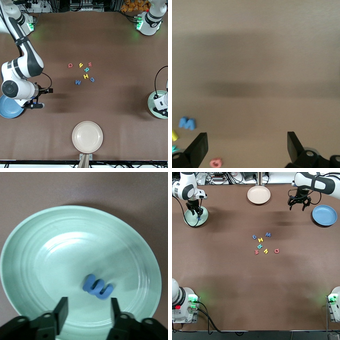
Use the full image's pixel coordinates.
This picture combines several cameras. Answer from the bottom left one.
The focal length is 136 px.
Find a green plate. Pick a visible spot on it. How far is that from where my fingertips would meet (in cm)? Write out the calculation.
Where the fingertips would meet: at (89, 308), depth: about 16.4 cm
Green plate: at (54, 224), depth: about 15.8 cm
Forward = object depth - fingertip depth = 15.8 - 16.4 = -0.6 cm
Right of the fingertips: about -4.0 cm
Down from the fingertips: about -10.0 cm
Distance = sqrt(forward^2 + right^2 + down^2) = sqrt((-0.6)^2 + (-4.0)^2 + (-10.0)^2) = 10.8 cm
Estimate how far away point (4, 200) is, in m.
0.164
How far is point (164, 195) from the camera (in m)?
0.142
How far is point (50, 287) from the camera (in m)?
0.200
